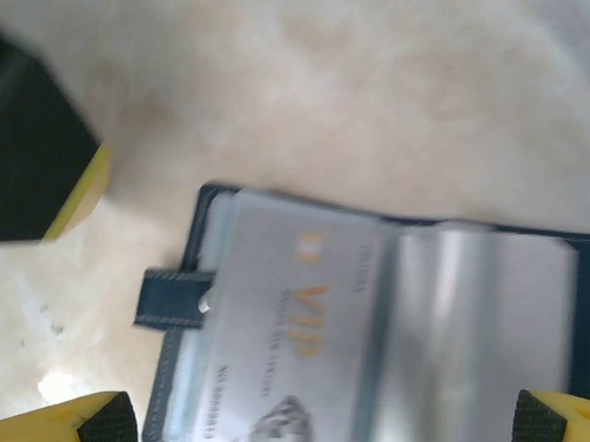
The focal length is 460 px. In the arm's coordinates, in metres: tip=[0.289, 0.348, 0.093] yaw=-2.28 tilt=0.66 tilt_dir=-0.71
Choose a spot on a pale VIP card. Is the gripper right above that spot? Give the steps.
Pale VIP card: pixel (288, 353)
Spot straight below the gripper: (326, 380)
Gap right in the image ≈ -0.014 m
Gap up in the image ≈ 0.010 m
Image right, in the arm's axes = (cos(yaw), sin(yaw)) = (cos(-2.28), sin(-2.28)) = (-0.651, -0.759)
Image up, in the arm's axes = (-sin(yaw), cos(yaw)) = (0.759, -0.651)
Move = gap right × image right + gap up × image up = -0.014 × (-0.651, -0.759) + 0.010 × (0.759, -0.651) = (0.017, 0.004) m
Target = tip + move = (0.289, 0.348) + (0.017, 0.004) = (0.306, 0.352) m
Length of the move = √(0.017² + 0.004²) = 0.017 m
Lined up (within 0.02 m)? 0.017 < 0.02, so yes
